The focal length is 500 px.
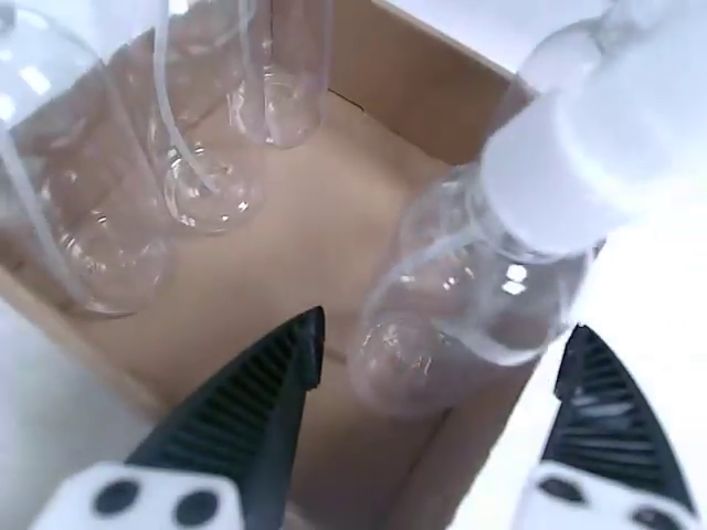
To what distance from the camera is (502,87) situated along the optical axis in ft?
0.620

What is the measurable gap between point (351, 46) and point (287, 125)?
43mm

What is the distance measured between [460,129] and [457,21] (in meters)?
0.110

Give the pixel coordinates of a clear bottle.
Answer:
(453,310)

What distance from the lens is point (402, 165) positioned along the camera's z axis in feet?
0.752

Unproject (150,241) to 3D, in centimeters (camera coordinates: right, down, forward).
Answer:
(-8.1, -0.9, 19.0)

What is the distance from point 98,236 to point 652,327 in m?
0.226

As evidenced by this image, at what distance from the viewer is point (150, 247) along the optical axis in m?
0.189

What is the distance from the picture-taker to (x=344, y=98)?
239 mm

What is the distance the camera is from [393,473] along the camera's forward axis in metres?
0.169

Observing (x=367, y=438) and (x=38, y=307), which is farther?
(x=367, y=438)

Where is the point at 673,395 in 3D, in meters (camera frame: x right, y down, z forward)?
(0.123, 0.052, 0.199)

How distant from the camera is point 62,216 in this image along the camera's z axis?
189 millimetres

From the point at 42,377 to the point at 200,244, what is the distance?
0.068 metres

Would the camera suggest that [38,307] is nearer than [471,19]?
Yes

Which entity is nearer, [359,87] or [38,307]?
[38,307]

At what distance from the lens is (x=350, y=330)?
0.189 m

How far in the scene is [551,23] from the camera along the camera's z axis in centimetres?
30.3
